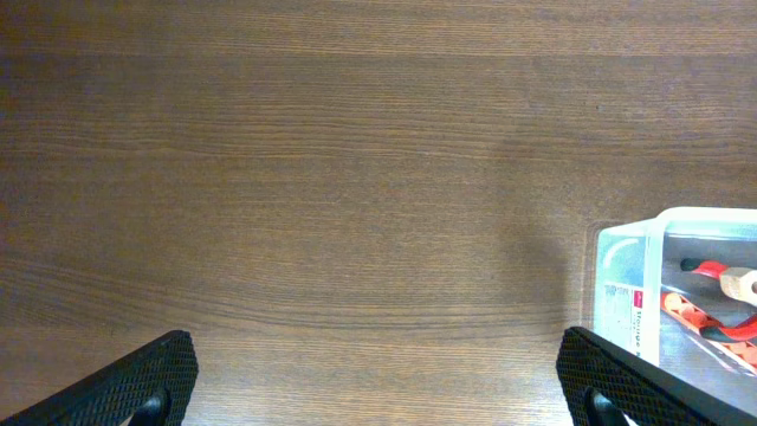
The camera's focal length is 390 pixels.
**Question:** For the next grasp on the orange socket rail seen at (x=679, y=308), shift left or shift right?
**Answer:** right

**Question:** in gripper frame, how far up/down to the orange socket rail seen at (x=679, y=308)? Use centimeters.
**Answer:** 14.6 down

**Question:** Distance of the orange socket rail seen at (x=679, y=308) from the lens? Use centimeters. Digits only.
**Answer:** 32.9

